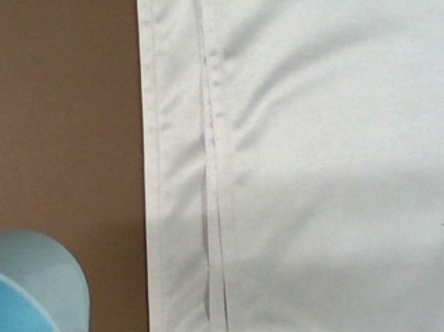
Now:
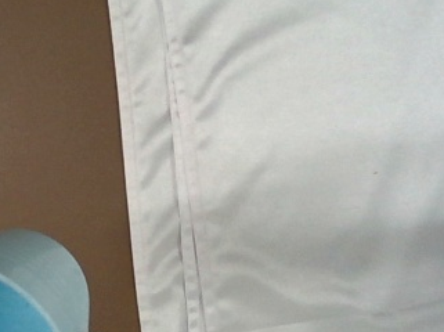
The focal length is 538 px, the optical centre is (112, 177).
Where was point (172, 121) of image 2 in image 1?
[206, 149]
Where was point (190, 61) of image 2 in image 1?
[231, 79]
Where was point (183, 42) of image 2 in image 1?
[223, 56]
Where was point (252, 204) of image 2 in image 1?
[296, 254]
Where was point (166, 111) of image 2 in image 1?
[199, 137]
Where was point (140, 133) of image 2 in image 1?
[166, 161]
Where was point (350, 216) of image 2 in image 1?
[411, 275]
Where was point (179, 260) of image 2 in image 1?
[205, 318]
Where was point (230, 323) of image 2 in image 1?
out of view
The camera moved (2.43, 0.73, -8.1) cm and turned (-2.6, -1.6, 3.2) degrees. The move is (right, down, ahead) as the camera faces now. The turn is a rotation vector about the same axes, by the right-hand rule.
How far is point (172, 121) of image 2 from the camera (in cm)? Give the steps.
Same point in image 1: (206, 149)
Lens distortion: small
Without the rotation = (206, 149) rotated by (2.6, 1.6, -3.2) degrees = (220, 119)
Disparity in x = 220 - 172 = 48 px
Pixels from centre = 220 - 112 = 108 px
Depth = (focal length * move right - pixels from centre * move ahead) / disparity = (538 * 2.43 - 108 * (-8.1)) / 48 = (1307.34 - (-874.8)) / 48 = 2182.14 / 48 = 45.5 cm
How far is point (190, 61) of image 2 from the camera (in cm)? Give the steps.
Same point in image 1: (231, 79)
Lens distortion: small
Without the rotation = (231, 79) rotated by (2.6, 1.6, -3.2) degrees = (242, 46)
Disparity in x = 242 - 190 = 52 px
Pixels from centre = 242 - 112 = 130 px
Depth = (focal length * move right - pixels from centre * move ahead) / disparity = (538 * 2.43 - 130 * (-8.1)) / 52 = (1307.34 - (-1053)) / 52 = 2360.34 / 52 = 45.4 cm
